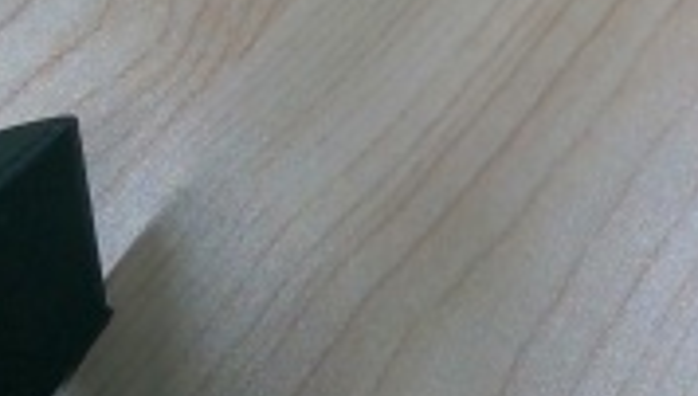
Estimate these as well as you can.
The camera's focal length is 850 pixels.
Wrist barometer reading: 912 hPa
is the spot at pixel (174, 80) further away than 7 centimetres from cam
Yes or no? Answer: yes
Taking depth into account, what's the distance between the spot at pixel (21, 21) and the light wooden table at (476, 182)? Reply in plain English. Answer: The distance separating the spot at pixel (21, 21) and the light wooden table at (476, 182) is roughly 6.3 centimetres.
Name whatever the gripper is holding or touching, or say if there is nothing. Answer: Nothing visible
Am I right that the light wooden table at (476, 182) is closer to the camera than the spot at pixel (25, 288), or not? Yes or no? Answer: no
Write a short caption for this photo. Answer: Dark shape over pale wood grain
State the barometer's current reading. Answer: 912 hPa
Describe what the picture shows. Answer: A blurry close-up shows a pale wooden surface with diagonal grain lines, with a dark, angular object at the left edge and a soft shadow beside it.
